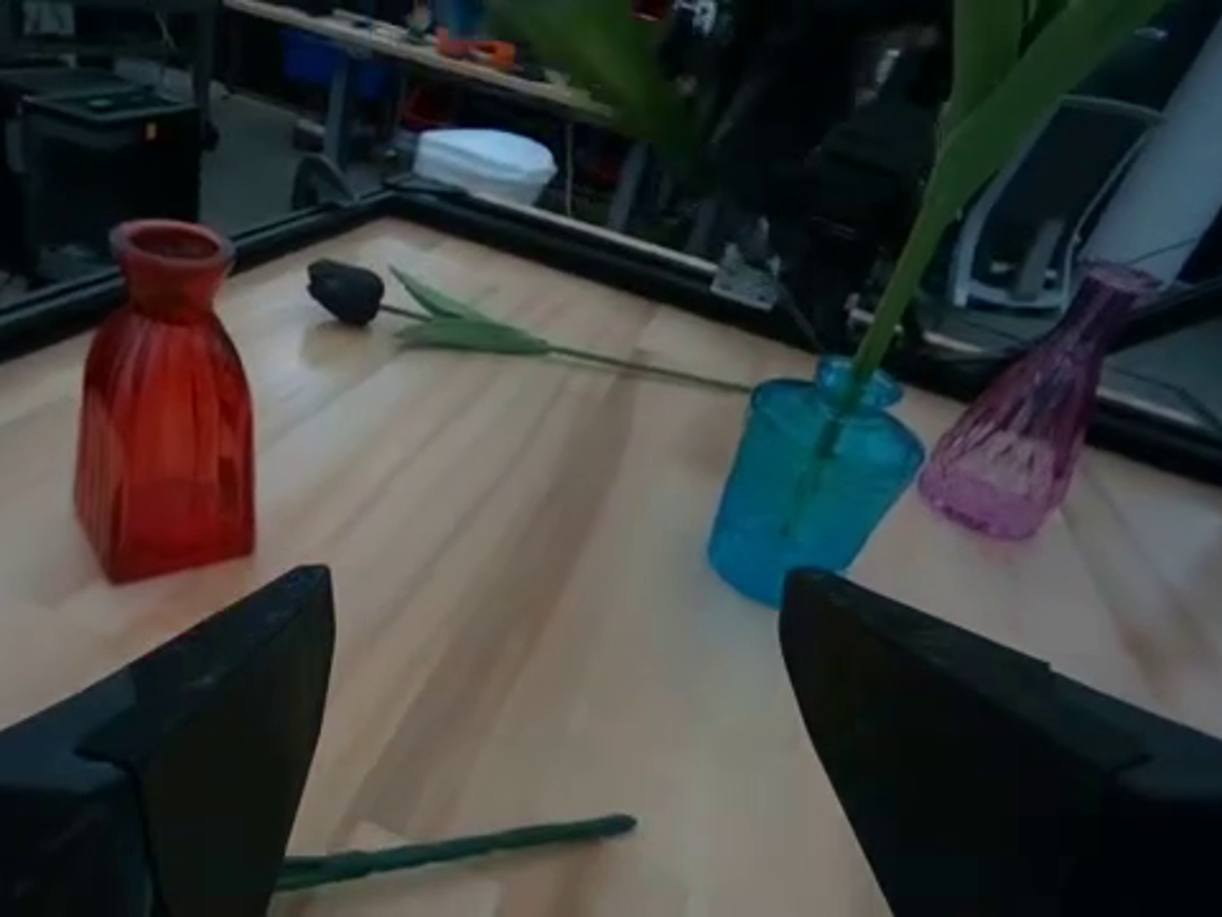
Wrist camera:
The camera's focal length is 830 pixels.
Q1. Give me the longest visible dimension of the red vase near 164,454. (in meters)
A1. 0.116 meters.

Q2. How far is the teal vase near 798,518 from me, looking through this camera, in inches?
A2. 12.8 inches.

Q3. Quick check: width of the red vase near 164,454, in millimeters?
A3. 52 millimeters.

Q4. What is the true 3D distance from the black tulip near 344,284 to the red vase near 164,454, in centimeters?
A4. 24.9 centimeters.

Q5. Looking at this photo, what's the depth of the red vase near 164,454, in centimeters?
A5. 26.5 centimeters.

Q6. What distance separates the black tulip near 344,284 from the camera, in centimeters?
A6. 49.1 centimeters.

